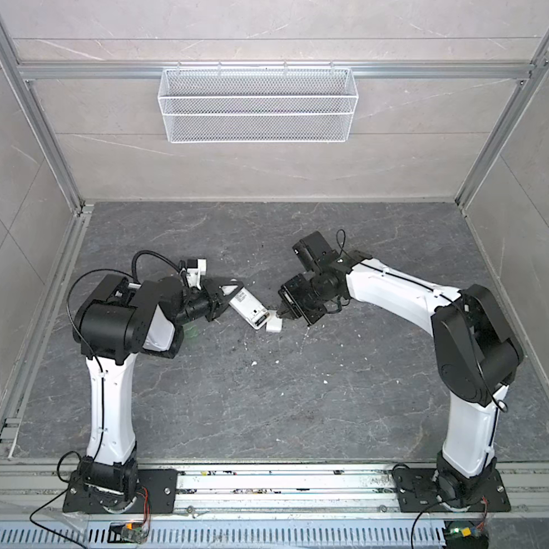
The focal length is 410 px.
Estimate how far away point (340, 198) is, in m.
1.266
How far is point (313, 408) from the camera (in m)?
0.853
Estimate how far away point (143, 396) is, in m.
0.867
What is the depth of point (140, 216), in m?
1.200
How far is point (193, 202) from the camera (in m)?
1.228
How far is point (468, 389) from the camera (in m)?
0.515
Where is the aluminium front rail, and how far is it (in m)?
(543, 489), 0.766 m
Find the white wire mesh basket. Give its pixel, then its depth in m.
(191, 112), 0.955 m
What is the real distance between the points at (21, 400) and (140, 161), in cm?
65.8
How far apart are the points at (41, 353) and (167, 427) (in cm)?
35.6
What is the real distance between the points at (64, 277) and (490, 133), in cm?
120.5
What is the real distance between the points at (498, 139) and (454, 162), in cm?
12.4
